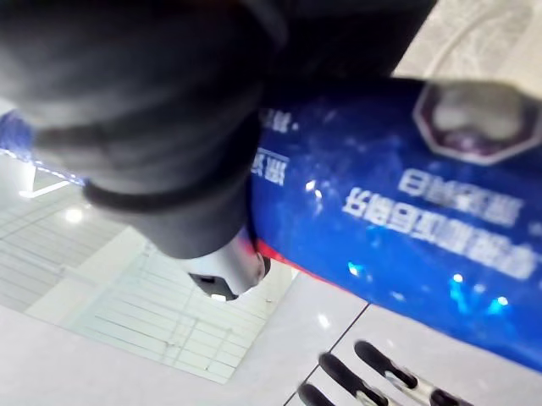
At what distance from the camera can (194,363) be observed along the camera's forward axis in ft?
2.285

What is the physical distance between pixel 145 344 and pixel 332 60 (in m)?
0.783

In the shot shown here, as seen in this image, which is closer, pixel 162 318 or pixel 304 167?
pixel 304 167

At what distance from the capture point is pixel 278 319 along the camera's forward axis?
66.7cm

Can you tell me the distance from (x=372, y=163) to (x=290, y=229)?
31mm

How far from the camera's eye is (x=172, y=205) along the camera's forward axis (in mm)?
70

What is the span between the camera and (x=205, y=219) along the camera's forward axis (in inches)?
3.03

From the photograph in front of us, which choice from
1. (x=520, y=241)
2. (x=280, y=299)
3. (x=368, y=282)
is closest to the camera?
(x=520, y=241)

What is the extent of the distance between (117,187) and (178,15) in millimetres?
44

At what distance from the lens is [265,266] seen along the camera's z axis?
11.3cm

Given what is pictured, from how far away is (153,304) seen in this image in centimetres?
66.7

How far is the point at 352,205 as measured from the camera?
6.3 centimetres

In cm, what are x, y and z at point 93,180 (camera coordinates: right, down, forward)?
(-4.4, -0.8, 6.8)

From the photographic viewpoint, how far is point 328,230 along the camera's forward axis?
0.070 m

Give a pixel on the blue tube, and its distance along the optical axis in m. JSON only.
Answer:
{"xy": [406, 229], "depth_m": 0.058}

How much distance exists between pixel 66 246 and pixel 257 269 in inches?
27.18

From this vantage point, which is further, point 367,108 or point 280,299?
point 280,299

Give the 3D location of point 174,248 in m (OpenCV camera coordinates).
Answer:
(-0.031, 0.012, 0.089)
